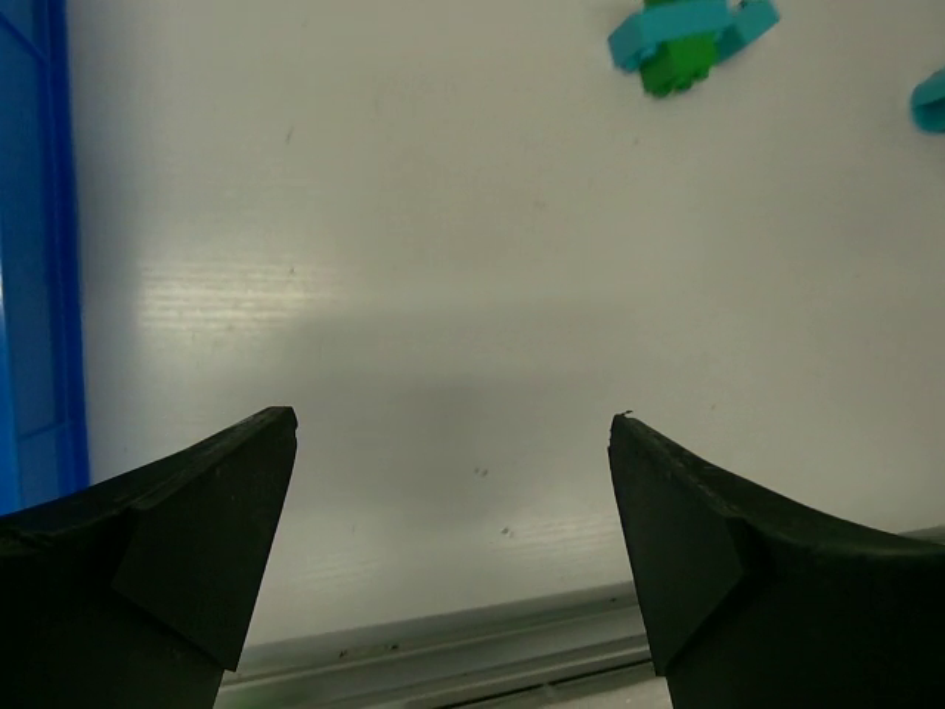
What is the remaining forward travel for the fingers to reach the blue tray @ <45, 446>? Report lengths in centimeters.
3.6 centimeters
How big is the sideways gap from the hand to the blue tray @ <45, 446>, and which way? Report lengths in centimeters.
left: 16.6 centimeters
